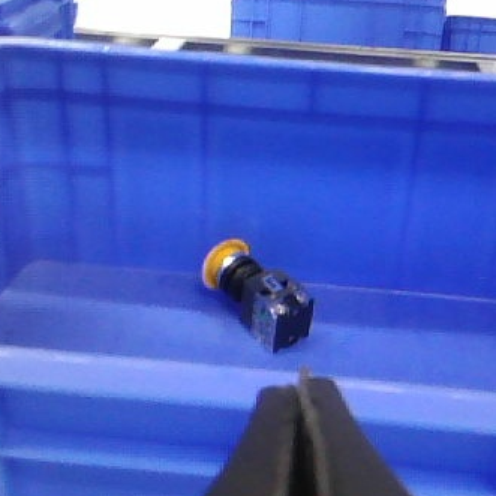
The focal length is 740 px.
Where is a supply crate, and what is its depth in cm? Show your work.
Location: (313, 12)
Endpoints: (232, 6), (443, 20)
Apparent size = √((443 − 232)² + (20 − 6)²) = 211 px
Physical size ≈ 41.9 cm
Distance = focal length × physical size ÷ apparent size = 740 × 41.9 ÷ 211 = 146.9 cm
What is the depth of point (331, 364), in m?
0.453
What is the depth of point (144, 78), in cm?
46.9
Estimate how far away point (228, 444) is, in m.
0.196
